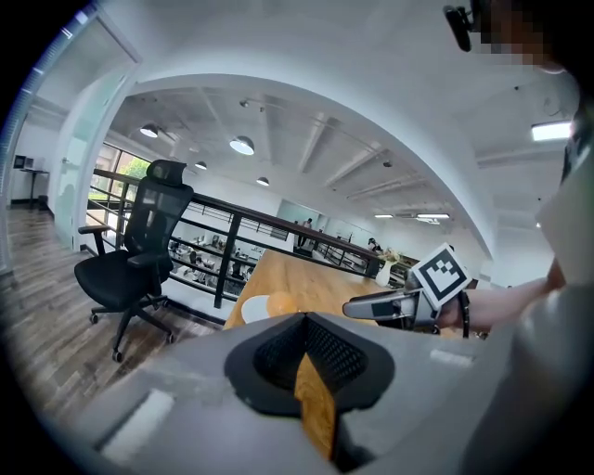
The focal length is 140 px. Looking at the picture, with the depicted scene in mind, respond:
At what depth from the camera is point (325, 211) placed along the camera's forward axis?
616.5 cm

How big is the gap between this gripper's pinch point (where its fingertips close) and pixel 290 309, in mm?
189

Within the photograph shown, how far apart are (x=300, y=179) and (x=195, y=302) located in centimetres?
593.5

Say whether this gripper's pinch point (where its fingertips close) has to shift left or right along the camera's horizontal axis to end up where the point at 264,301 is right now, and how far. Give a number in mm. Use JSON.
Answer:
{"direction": "left", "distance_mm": 100}

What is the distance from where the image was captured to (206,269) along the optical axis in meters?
1.033

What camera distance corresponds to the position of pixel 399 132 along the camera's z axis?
1038 millimetres

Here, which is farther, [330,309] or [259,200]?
[259,200]

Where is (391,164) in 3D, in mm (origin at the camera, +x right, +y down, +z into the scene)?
(1890, -1562, 2391)

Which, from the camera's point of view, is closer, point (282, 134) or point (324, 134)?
point (324, 134)

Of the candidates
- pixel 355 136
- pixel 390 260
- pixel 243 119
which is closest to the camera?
pixel 390 260

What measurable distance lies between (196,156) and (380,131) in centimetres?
644.9

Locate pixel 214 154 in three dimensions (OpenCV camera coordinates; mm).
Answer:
(-3633, -3675, 4920)

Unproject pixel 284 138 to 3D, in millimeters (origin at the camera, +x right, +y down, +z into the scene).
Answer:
(-486, -3246, 3894)

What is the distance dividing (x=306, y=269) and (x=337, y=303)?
328mm

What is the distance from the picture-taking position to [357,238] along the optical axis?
628.2 centimetres

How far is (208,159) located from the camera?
497.0 centimetres

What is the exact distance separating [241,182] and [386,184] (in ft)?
18.871

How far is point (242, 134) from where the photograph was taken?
149.22 inches

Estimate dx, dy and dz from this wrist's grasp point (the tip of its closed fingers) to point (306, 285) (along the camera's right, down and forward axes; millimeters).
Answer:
(21, 135, 454)

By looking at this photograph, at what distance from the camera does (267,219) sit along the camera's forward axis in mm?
1009

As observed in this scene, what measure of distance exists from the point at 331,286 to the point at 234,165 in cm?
653.0

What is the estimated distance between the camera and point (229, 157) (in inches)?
201.45

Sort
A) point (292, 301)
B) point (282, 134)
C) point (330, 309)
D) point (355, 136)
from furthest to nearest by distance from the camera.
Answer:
point (282, 134), point (355, 136), point (330, 309), point (292, 301)

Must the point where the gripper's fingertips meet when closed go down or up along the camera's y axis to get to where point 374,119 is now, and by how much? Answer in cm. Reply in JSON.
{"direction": "up", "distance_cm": 119.1}

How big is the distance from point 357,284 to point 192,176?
24.702ft

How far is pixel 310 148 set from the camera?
3966 millimetres
